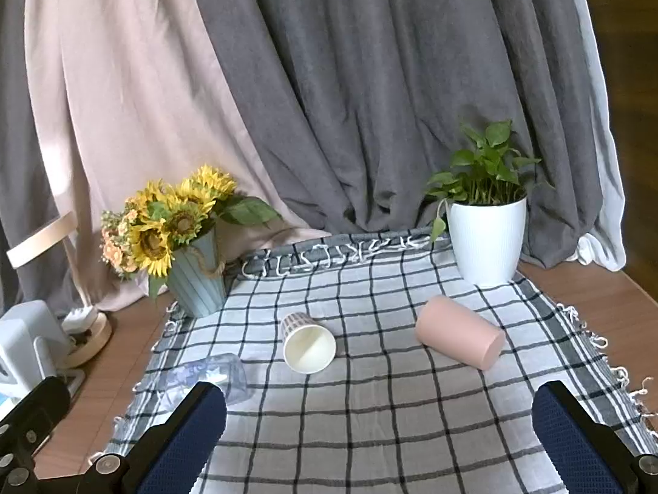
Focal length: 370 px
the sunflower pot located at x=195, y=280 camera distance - 64 cm
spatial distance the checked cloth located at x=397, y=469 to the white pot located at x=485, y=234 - 38 cm
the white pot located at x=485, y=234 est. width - 12 cm
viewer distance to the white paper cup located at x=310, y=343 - 50 cm
